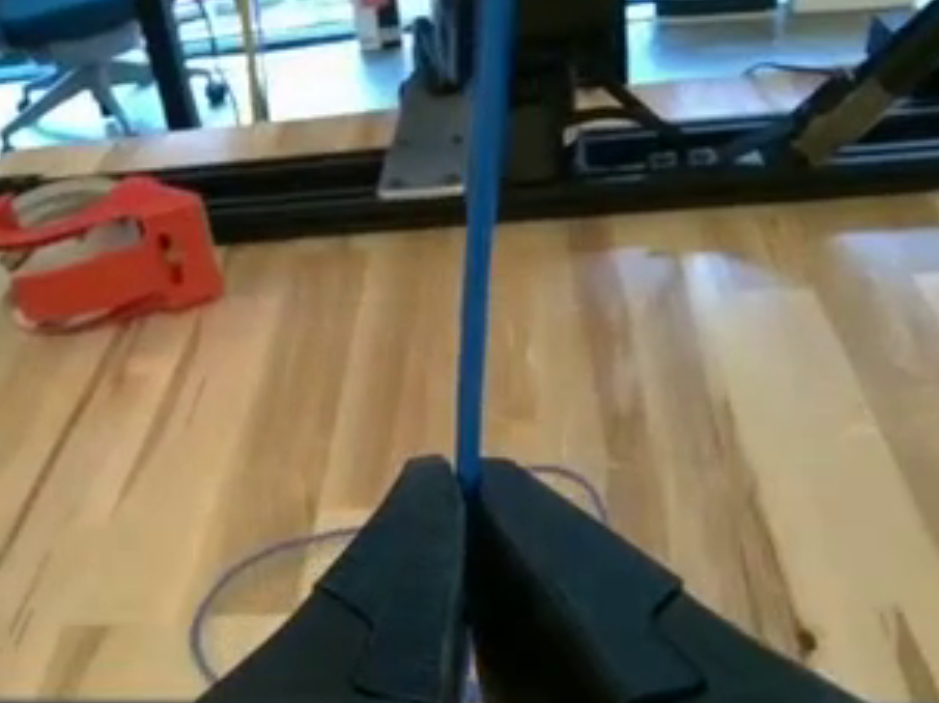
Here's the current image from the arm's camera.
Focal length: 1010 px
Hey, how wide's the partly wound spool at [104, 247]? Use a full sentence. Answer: The estimated width of the partly wound spool at [104, 247] is 110mm.
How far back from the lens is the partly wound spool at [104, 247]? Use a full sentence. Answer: Relative to the camera, the partly wound spool at [104, 247] sits at a depth of 520mm.
